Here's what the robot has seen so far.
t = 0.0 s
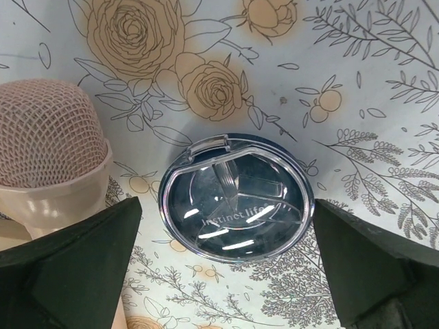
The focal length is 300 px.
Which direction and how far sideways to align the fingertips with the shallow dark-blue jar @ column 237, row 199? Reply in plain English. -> Something like 0.6 cm to the right.
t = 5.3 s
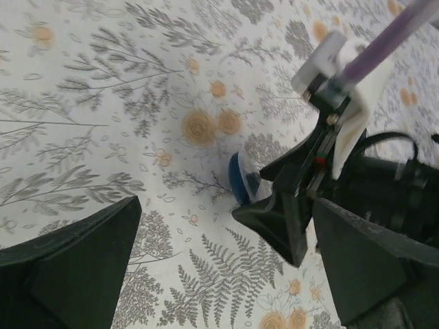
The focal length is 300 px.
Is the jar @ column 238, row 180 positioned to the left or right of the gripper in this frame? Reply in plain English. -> Confirmed: right.
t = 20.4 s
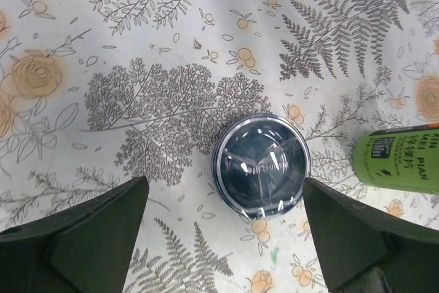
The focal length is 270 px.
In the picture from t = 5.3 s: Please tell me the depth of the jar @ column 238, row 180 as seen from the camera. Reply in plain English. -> It's 31.5 cm away.
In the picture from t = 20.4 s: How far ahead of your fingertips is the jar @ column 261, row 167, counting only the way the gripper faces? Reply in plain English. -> It's 3.3 cm.
